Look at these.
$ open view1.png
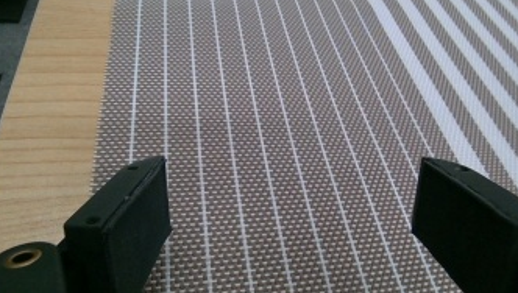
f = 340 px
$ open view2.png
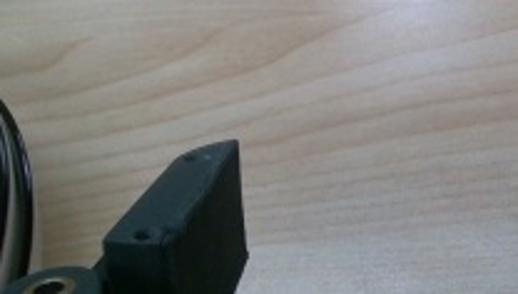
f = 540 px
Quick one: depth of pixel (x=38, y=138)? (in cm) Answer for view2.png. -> 18.9
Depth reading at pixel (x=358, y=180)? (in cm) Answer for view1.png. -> 13.6
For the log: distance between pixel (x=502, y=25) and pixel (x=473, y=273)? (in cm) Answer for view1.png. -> 22.6
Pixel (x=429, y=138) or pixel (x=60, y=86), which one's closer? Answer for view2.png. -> pixel (x=429, y=138)
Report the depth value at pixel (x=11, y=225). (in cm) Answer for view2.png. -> 12.1
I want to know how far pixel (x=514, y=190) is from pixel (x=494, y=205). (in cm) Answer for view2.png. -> 0.7
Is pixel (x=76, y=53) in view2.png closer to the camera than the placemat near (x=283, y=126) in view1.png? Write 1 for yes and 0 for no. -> 0
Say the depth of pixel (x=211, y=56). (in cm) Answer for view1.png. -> 16.5
